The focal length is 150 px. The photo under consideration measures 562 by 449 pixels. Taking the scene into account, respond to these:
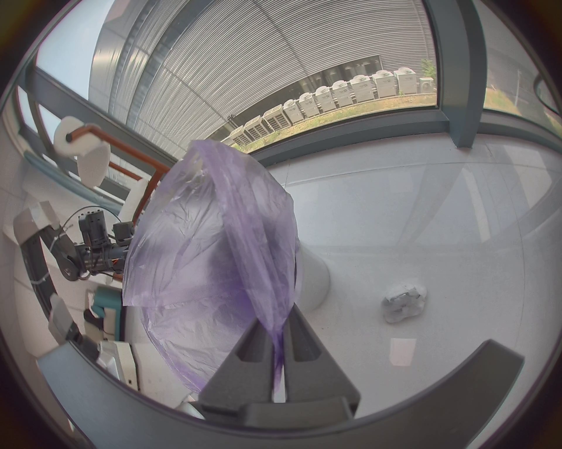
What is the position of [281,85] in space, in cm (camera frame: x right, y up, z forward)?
(0.4, 50.2, 42.7)

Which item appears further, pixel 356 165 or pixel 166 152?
pixel 166 152

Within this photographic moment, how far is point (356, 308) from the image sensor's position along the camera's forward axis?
318 millimetres

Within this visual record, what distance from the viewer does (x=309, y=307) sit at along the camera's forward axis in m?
0.351

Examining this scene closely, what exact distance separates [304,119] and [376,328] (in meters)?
0.733

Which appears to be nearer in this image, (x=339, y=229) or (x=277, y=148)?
(x=339, y=229)

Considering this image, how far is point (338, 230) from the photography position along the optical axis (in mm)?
419

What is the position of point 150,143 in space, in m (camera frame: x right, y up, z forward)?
(-0.826, 0.522, 0.713)

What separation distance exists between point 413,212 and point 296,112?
0.541 meters

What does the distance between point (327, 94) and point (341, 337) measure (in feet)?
2.469

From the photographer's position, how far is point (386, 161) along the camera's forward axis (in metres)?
0.399

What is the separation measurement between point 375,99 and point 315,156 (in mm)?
317

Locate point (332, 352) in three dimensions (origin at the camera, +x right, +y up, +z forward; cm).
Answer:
(13.2, -32.1, 30.0)

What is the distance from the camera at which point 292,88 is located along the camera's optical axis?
17.03 inches

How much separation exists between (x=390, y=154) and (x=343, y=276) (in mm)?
413

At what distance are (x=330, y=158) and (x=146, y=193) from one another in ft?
2.213

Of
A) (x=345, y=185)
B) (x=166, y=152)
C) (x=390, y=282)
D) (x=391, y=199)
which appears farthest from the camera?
(x=166, y=152)

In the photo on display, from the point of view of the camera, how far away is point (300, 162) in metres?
0.604

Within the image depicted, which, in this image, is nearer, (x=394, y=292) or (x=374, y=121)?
(x=394, y=292)

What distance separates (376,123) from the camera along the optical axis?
0.409m

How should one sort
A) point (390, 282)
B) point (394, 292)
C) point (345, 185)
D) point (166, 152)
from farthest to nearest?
point (166, 152) > point (345, 185) > point (390, 282) > point (394, 292)

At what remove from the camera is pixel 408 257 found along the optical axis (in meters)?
0.291

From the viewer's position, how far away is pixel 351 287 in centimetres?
34.5
